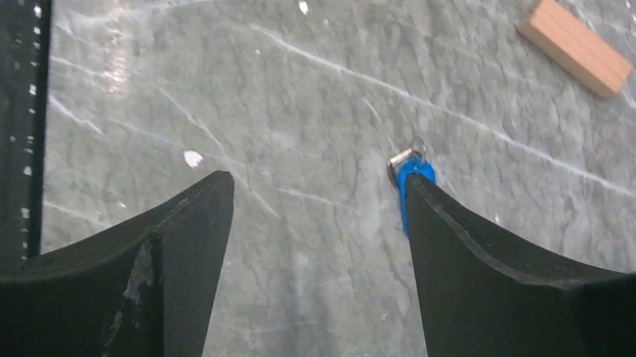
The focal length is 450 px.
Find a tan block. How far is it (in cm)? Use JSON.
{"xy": [555, 31], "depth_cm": 27.6}
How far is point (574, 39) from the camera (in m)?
0.278
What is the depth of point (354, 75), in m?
0.261
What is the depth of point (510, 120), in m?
0.279
